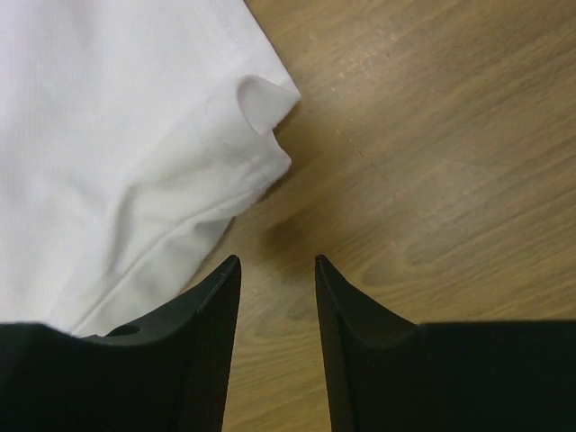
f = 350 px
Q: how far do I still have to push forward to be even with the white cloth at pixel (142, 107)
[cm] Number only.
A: 6.1
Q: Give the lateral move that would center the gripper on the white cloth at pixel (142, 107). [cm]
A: left 6.1
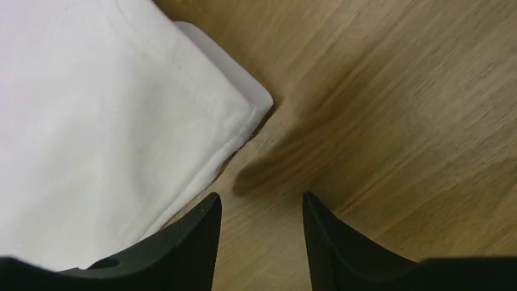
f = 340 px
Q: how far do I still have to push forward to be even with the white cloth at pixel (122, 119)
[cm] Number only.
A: 3.9
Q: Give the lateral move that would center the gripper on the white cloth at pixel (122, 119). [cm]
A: left 6.9
